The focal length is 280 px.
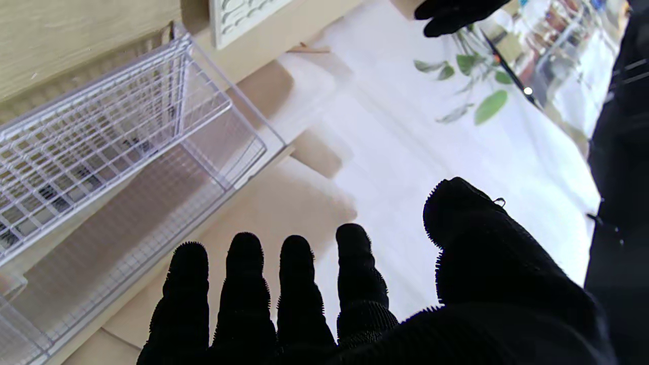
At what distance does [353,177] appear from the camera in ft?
2.15

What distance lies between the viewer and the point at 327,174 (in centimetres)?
62.7

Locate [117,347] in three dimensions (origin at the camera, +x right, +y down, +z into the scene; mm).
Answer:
(-288, 239, 399)

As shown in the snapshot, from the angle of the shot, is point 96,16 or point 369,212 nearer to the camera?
point 96,16

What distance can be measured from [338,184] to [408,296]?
30.3 centimetres

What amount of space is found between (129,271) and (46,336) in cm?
12.4

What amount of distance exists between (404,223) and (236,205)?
1.323ft

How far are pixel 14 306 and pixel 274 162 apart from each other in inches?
17.71

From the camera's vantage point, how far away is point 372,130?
71.7cm

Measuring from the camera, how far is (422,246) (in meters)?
0.69

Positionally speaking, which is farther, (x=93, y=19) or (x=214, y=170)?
(x=214, y=170)

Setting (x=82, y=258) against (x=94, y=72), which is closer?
(x=94, y=72)

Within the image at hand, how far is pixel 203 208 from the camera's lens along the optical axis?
0.51 m

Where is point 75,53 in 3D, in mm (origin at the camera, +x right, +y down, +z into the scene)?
(-200, -108, 227)

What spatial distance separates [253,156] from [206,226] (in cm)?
16.4

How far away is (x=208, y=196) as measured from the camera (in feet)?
1.68

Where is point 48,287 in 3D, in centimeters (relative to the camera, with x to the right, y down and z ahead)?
(-39.1, 15.2, 40.0)

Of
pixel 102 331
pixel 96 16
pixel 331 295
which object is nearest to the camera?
pixel 96 16

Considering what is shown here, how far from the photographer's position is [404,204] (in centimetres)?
69.5

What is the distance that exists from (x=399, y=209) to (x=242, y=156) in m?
0.40

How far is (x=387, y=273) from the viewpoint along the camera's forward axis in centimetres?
62.6

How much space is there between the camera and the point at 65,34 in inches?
8.15

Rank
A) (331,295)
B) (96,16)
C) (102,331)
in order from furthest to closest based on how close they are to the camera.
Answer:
(331,295) > (102,331) > (96,16)
